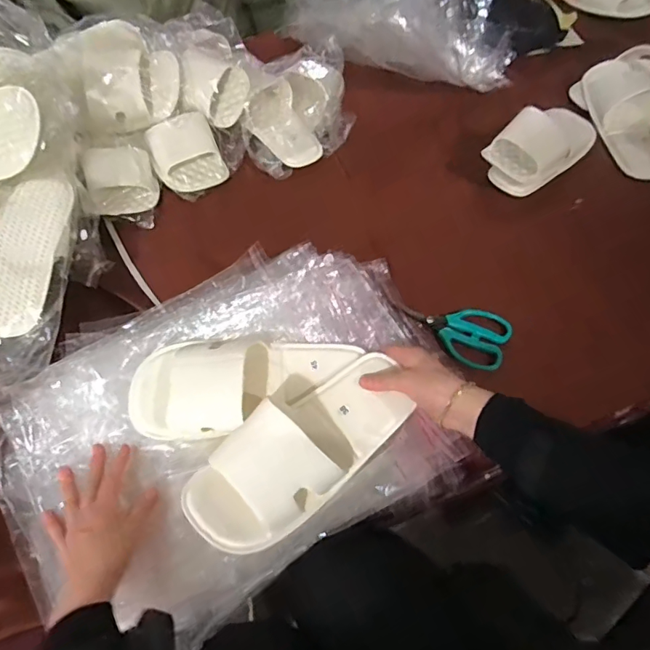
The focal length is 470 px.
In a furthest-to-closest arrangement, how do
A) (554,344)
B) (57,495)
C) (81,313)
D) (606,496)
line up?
1. (554,344)
2. (81,313)
3. (57,495)
4. (606,496)

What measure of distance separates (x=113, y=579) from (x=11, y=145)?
0.545 metres

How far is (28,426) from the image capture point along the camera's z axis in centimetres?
50.3

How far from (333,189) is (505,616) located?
0.609 metres

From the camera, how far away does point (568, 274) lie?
0.852m

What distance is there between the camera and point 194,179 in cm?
75.9

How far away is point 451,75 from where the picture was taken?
82.6 centimetres

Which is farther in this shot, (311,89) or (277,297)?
(311,89)

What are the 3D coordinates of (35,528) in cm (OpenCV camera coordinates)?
(-29.9, 21.3, 47.9)

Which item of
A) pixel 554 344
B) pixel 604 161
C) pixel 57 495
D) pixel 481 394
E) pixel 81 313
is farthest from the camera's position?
pixel 554 344

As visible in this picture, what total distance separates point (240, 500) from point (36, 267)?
15.67 inches

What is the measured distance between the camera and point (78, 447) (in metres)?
0.516

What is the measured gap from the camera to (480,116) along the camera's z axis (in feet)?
2.693

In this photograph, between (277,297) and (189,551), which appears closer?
(189,551)

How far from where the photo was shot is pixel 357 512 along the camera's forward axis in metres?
0.470

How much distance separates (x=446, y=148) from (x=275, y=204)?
31.0 cm

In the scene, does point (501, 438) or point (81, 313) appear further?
point (81, 313)

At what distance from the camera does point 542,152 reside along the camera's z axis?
73.3 centimetres

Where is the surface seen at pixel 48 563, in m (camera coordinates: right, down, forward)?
(-0.277, 0.241, 0.463)

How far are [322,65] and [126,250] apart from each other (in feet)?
1.620

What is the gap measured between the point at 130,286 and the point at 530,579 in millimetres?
606

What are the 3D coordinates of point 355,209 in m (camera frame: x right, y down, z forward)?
(0.048, -0.177, 0.739)

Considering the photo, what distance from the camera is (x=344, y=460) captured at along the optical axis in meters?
0.495
